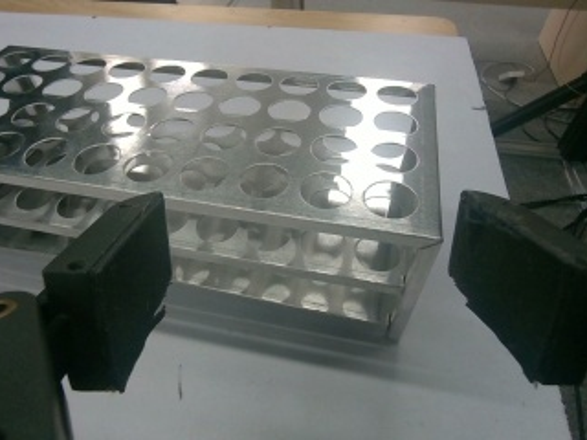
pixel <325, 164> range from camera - 155 millimeters
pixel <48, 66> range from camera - 213 millimeters
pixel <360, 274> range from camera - 159 millimeters
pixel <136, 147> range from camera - 162 millimeters
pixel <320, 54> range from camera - 376 millimeters
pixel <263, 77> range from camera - 202 millimeters
